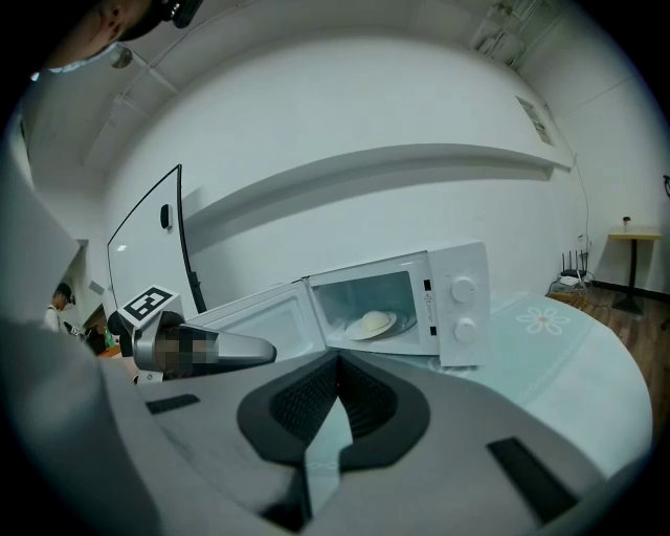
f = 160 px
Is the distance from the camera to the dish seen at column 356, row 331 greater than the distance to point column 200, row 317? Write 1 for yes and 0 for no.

1

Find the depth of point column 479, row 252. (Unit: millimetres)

The depth is 200 mm.

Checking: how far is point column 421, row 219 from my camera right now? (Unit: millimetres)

Roughly 791 mm.

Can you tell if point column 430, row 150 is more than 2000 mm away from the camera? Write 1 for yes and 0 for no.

0

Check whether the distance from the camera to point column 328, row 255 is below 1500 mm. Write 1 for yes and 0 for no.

1

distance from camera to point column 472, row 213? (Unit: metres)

Roughly 0.772 m from the viewpoint.

